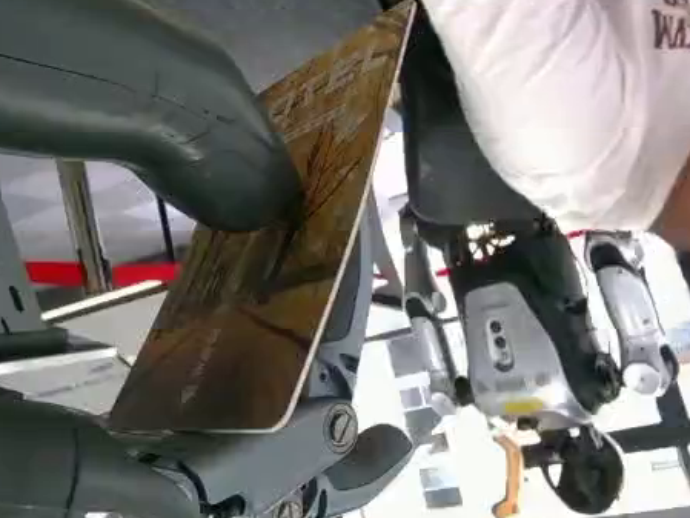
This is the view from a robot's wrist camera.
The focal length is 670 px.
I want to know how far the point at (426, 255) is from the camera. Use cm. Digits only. 207.6
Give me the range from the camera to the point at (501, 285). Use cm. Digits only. 181.0
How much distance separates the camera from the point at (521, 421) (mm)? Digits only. 1801
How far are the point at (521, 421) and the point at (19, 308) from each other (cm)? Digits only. 129.6
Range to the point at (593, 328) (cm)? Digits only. 183.1
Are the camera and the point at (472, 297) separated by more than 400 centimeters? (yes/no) No.
